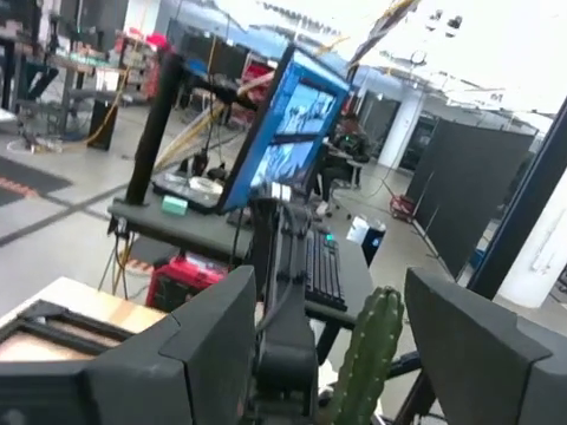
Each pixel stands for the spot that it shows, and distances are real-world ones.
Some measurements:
line length the spot at pixel (444, 318) to the spot at pixel (154, 335)	6 centimeters
depth diff the spot at pixel (70, 110) - the spot at pixel (154, 335)	409 centimeters
the spot at pixel (2, 274) vs the spot at pixel (78, 207) farther	the spot at pixel (78, 207)
depth at the spot at pixel (444, 318)	8 centimeters
the spot at pixel (416, 287) z distance from camera	10 centimeters
